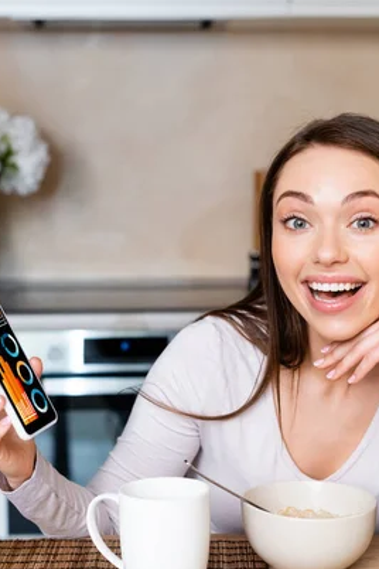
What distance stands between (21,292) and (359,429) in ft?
4.52

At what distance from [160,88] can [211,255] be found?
1.57 ft

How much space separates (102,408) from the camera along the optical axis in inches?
89.4

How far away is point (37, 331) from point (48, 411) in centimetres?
120

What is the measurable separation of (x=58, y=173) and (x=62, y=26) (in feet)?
1.29

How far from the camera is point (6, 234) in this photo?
9.07ft

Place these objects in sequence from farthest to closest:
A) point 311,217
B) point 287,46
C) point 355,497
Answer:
point 287,46 → point 311,217 → point 355,497

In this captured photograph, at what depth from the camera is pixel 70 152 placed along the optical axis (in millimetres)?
2744

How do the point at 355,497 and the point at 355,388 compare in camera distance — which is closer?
the point at 355,497

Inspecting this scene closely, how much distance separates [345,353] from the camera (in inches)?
50.1

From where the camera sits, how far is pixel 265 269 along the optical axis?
145 cm

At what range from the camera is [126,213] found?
9.07ft

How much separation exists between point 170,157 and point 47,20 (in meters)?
0.49

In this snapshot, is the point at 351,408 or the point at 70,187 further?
the point at 70,187

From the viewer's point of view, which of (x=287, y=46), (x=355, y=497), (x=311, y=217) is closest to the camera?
(x=355, y=497)

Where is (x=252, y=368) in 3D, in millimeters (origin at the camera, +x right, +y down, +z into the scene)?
(90, 121, 1447)

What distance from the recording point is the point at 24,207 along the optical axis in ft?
9.05

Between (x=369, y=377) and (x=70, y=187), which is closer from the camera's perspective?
(x=369, y=377)

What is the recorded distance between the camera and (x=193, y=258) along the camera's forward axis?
2.79 metres

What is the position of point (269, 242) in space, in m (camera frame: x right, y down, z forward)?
(0.11, -0.06, 1.44)

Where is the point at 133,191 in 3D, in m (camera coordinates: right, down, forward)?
(-0.15, -0.25, 2.76)

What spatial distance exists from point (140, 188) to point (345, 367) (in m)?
1.62

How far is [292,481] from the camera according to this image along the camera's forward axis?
3.61 feet
